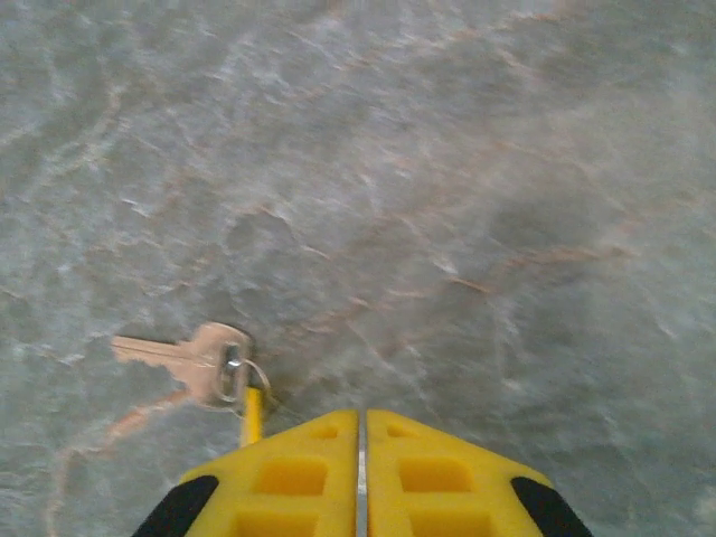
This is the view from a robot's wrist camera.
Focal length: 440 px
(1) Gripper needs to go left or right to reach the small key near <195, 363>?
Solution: left
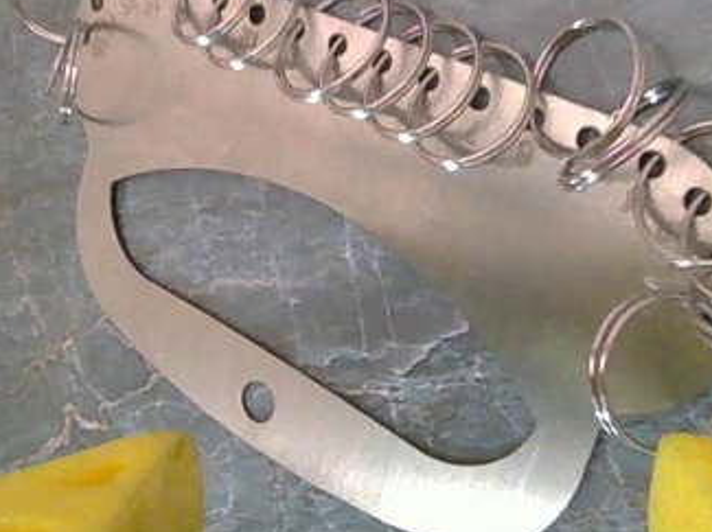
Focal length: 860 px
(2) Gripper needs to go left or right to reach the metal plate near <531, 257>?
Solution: right
